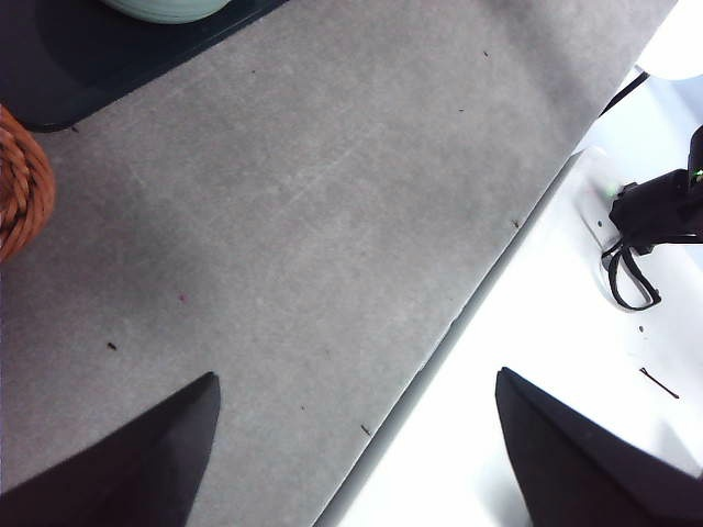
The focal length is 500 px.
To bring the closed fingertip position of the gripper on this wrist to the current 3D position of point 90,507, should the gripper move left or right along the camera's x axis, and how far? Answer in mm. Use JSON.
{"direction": "left", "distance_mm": 40}

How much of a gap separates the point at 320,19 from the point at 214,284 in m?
0.220

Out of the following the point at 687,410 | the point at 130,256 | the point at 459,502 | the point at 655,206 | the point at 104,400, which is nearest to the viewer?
the point at 104,400

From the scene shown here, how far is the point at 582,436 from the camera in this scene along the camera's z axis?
0.087 metres

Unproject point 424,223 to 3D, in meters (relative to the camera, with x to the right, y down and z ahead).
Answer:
(0.049, -0.031, 0.382)

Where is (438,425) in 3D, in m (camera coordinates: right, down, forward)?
(0.055, 0.112, 0.348)

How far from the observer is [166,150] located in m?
0.301

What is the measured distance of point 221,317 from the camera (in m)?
0.295

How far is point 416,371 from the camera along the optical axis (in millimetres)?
350

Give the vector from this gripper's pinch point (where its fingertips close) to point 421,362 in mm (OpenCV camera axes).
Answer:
(42, 40, 230)

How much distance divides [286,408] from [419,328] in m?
0.112

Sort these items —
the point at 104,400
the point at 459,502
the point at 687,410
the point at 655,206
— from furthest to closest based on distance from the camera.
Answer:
the point at 687,410, the point at 655,206, the point at 459,502, the point at 104,400

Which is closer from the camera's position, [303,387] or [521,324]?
[303,387]

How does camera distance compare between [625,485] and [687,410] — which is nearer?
[625,485]

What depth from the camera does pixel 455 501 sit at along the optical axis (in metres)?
0.341

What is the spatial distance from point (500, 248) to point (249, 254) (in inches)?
8.29

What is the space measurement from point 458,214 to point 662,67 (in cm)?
110.0

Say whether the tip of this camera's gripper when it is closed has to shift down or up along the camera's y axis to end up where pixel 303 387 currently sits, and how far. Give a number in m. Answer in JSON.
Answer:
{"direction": "down", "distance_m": 0.047}

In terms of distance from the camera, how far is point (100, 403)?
258 millimetres

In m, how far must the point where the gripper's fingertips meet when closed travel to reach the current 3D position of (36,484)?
0.069

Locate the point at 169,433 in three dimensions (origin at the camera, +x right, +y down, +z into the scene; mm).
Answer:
(-36, 32, 94)

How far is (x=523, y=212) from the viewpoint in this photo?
17.14 inches

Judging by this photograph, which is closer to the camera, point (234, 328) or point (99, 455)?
point (99, 455)

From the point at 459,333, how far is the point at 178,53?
0.891ft

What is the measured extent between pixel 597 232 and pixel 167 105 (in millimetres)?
383

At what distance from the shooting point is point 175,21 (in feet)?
1.001

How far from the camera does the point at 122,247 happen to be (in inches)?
10.95
